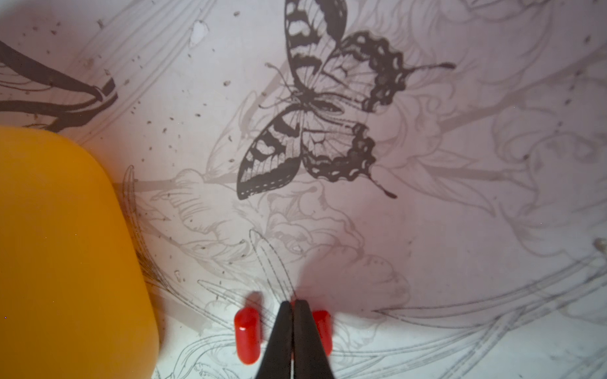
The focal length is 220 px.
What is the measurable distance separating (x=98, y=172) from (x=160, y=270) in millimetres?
56

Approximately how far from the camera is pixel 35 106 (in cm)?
11.6

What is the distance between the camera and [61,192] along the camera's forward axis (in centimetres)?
8.3

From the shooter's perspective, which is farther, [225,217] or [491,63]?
[225,217]

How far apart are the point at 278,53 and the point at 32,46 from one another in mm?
137

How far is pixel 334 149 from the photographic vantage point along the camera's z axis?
0.089 m

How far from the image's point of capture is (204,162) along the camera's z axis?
3.99 inches

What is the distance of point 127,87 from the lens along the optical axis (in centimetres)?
10.3

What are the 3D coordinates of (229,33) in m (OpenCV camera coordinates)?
(-0.031, -0.060, 0.089)

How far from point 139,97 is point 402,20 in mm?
116

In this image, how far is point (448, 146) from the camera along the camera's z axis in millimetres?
82

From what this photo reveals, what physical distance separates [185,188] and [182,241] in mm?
26

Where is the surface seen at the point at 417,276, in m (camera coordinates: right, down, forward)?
(0.046, 0.033, 0.091)

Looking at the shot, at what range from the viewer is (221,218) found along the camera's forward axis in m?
0.104

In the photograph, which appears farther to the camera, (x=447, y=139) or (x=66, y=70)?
(x=66, y=70)

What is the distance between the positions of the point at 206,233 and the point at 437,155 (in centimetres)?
10.4

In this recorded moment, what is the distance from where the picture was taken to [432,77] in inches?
3.10

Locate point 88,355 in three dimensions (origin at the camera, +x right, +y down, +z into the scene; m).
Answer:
(-0.081, 0.059, 0.081)

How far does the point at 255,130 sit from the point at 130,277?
0.091 meters

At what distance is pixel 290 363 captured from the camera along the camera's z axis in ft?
0.209

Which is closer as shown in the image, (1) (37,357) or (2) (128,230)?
(1) (37,357)
